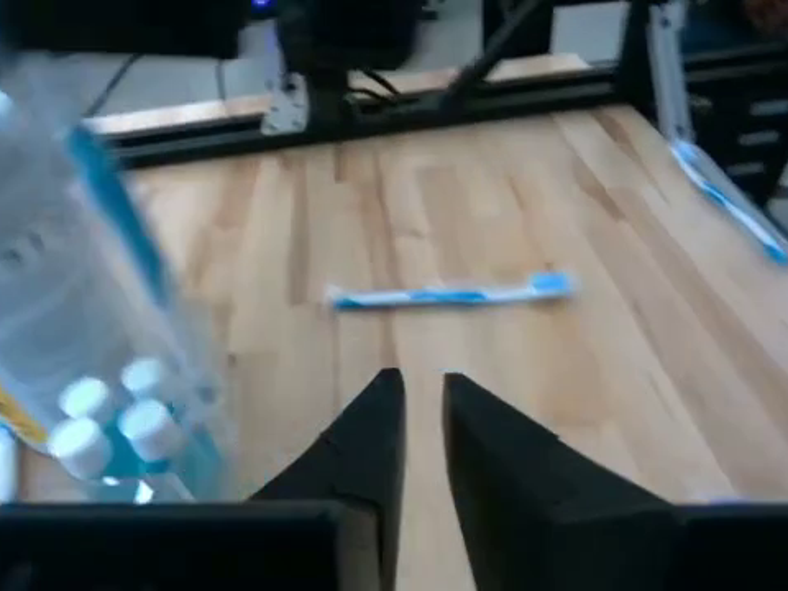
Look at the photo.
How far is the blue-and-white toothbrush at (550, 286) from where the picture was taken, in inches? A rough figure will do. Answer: 16 inches
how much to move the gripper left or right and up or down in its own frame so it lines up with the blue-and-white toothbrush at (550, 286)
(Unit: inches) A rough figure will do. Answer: Right: 5 inches, down: 3 inches
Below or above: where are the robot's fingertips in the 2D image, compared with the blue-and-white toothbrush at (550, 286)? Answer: Below
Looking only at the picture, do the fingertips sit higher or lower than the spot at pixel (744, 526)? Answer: Higher
